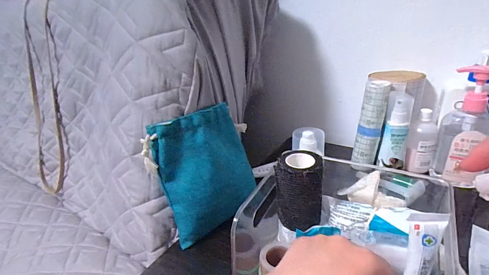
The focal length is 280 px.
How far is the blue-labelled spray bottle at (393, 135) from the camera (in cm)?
44.2
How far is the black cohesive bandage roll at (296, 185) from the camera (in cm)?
29.7
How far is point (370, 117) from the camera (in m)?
0.44
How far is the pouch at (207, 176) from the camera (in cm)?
37.2
